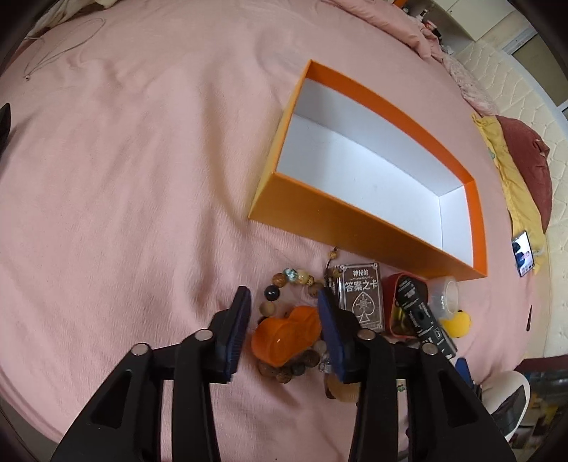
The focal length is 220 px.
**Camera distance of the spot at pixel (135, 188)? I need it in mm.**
124

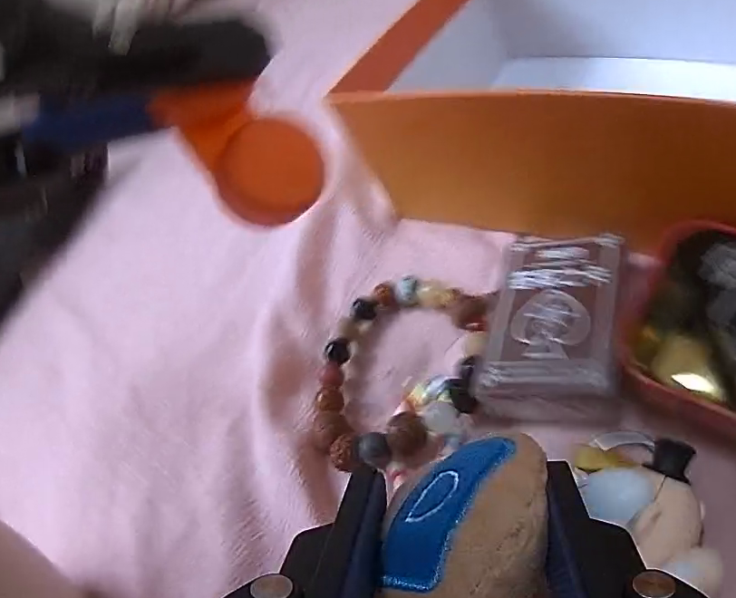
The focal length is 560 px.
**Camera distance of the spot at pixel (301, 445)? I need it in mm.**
183

